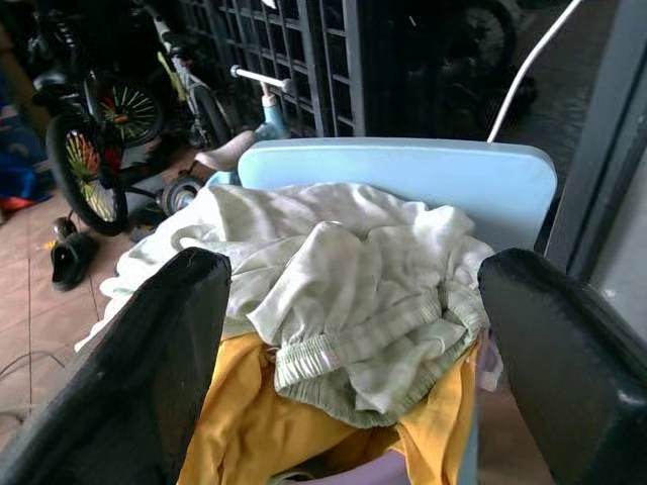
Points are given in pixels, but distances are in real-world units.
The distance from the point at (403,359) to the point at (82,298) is 126.7 centimeters.
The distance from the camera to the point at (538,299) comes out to 7.7 centimeters.
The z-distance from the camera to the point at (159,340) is 6.5 centimeters.
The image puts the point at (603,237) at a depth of 76.5 centimeters.
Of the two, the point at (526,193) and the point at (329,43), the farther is the point at (329,43).
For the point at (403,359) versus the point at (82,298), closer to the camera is the point at (403,359).
